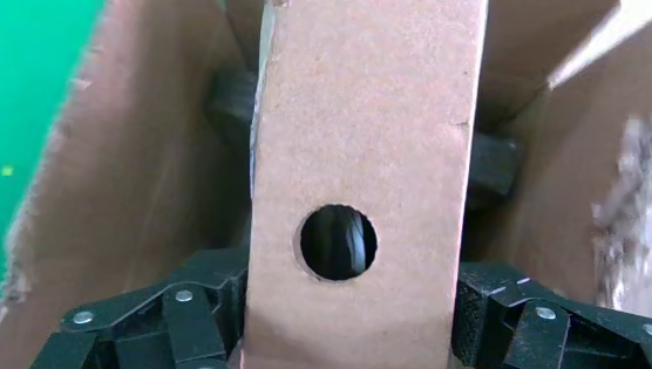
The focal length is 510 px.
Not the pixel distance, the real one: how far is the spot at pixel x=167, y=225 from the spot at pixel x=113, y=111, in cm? Approximately 11.4 cm.
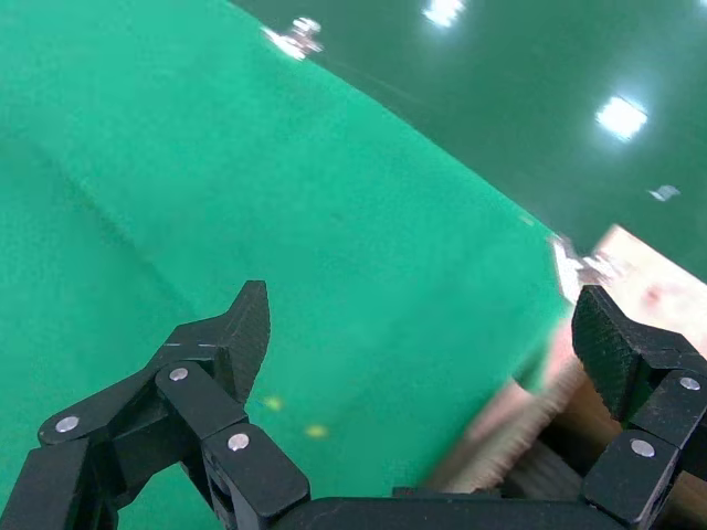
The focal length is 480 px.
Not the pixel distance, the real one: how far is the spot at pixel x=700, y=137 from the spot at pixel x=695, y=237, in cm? Approximately 12.4 cm.
